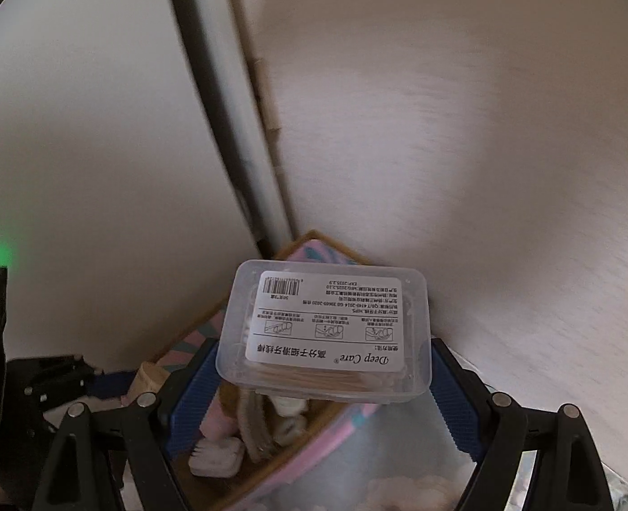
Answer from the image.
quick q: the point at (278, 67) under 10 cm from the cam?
no
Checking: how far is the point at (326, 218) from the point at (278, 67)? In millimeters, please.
approximately 172 mm
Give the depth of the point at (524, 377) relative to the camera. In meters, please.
approximately 0.216 m
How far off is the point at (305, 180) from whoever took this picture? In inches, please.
approximately 11.5 in
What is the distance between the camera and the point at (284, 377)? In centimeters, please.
approximately 9.2 cm
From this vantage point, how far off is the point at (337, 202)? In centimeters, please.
approximately 28.0 cm
